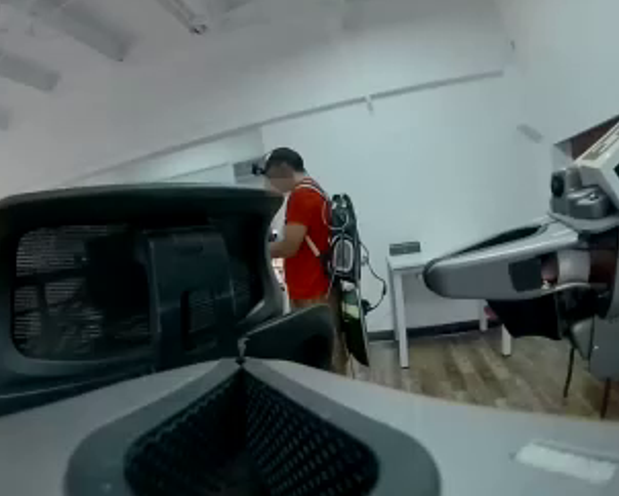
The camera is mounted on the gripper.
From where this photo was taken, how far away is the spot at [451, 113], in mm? 2674 mm
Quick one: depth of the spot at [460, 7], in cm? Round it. 258 cm
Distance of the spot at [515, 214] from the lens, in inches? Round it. 103 in
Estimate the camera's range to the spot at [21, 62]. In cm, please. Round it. 239 cm
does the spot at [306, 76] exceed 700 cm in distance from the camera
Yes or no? no
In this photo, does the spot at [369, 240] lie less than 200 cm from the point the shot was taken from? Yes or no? no
